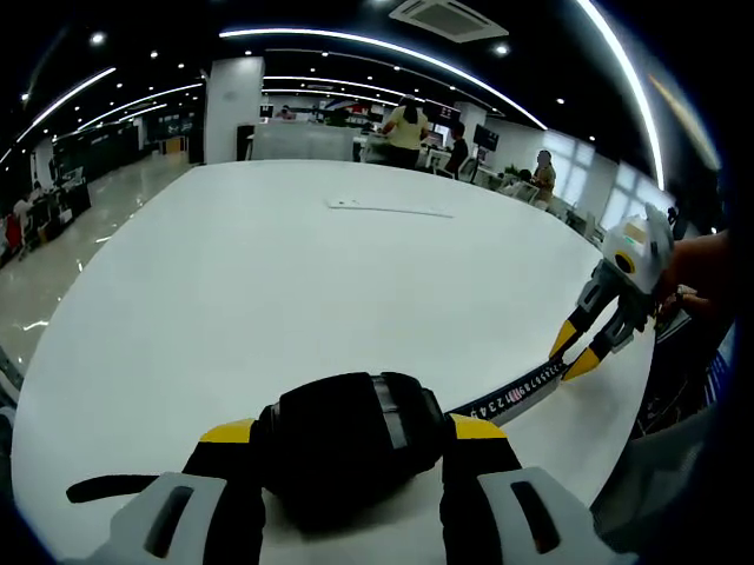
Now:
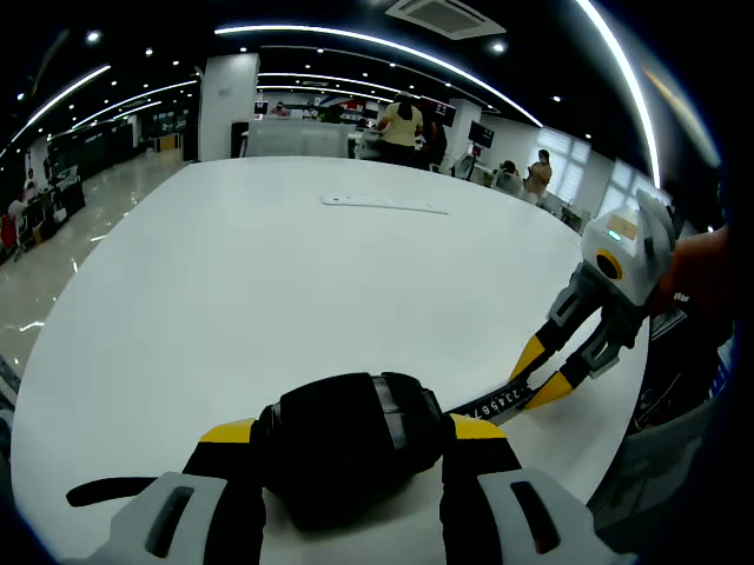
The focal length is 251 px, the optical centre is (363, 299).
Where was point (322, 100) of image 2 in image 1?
[327, 104]
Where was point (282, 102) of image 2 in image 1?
[287, 106]
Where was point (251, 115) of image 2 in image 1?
[257, 119]
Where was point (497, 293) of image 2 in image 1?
[502, 296]
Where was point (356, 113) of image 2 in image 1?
[361, 117]
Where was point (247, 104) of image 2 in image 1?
[253, 107]
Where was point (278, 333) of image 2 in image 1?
[282, 334]
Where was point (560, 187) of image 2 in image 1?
[564, 190]
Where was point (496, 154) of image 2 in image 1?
[501, 158]
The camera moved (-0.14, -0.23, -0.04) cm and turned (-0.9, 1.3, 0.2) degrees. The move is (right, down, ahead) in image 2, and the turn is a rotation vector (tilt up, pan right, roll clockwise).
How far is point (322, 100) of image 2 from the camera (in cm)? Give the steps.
Match in image 1: (327, 104)
Lens distortion: too large to triangulate
Depth by eye ≈ 491.8 cm
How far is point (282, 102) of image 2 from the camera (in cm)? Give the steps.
Match in image 1: (287, 106)
Lens distortion: too large to triangulate
Depth by eye ≈ 455.2 cm
